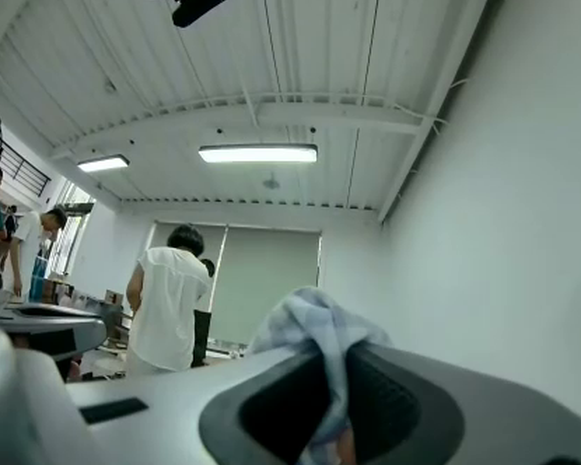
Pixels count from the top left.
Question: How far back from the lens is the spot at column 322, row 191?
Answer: From where the picture was taken, the spot at column 322, row 191 is about 125.1 inches away.

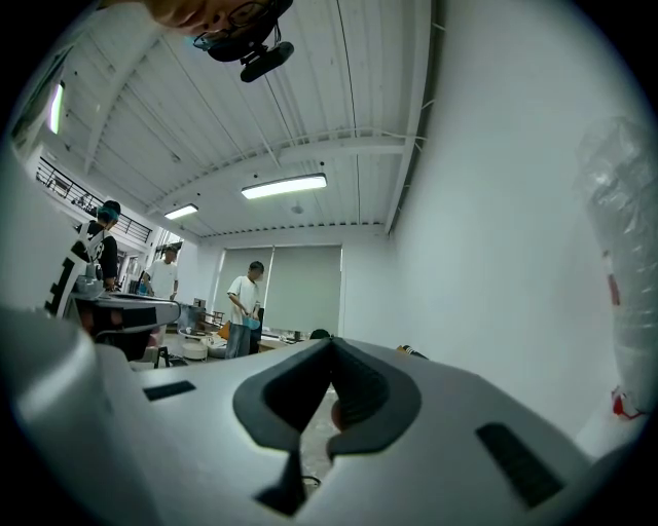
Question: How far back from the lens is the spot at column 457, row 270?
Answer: From where the picture was taken, the spot at column 457, row 270 is about 37.6 inches away.

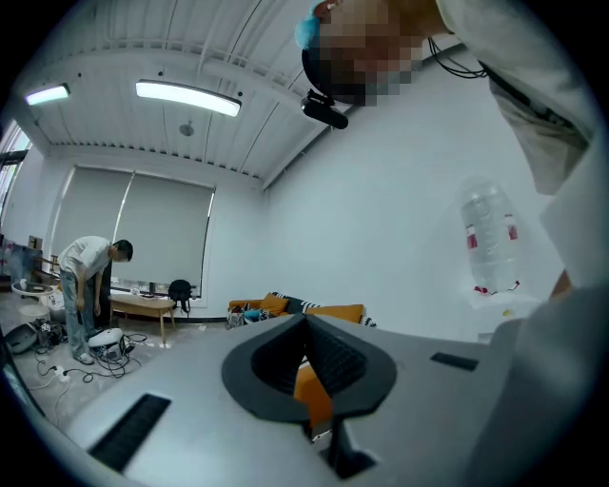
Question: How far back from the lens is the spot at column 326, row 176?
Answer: From where the picture was taken, the spot at column 326, row 176 is about 62.5 inches away.

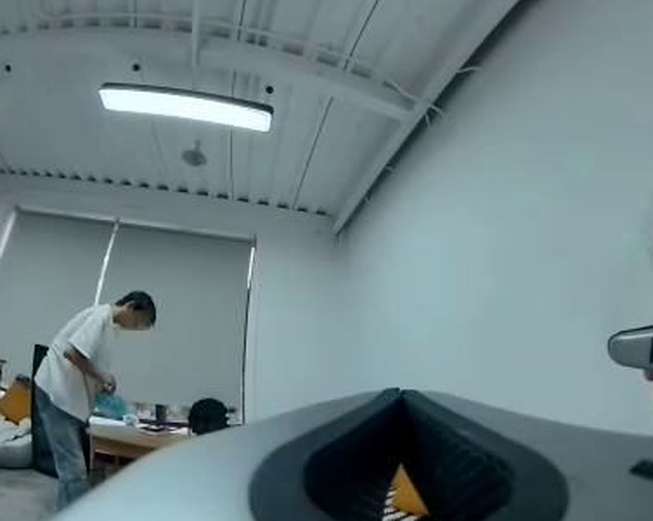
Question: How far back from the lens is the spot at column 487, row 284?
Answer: From where the picture was taken, the spot at column 487, row 284 is about 43.0 inches away.

